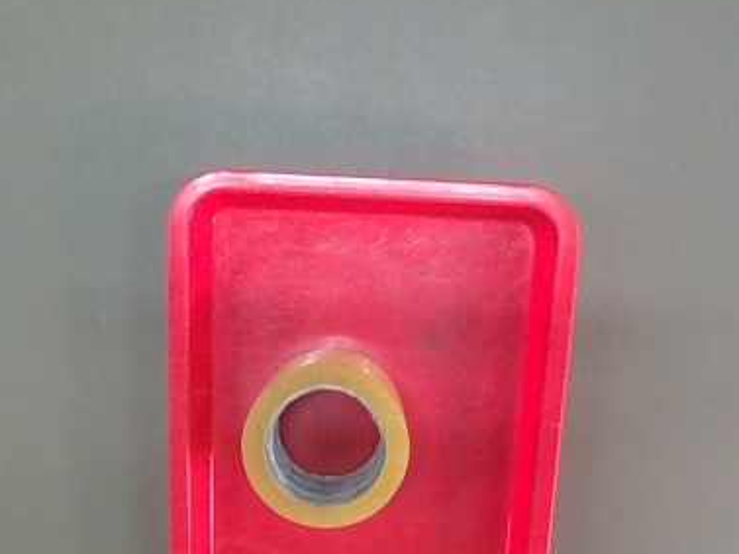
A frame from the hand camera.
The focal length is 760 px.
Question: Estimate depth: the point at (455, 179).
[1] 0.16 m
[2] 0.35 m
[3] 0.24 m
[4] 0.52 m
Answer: [4]

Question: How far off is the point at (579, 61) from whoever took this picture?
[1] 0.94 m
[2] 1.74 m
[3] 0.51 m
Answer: [3]

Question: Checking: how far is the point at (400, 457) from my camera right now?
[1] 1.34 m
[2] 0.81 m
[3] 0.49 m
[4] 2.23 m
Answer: [3]

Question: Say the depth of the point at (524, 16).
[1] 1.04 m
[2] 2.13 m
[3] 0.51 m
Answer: [3]

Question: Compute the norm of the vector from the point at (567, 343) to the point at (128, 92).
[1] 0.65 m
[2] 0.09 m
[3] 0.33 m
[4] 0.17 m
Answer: [3]

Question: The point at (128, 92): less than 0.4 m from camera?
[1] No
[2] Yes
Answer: [1]

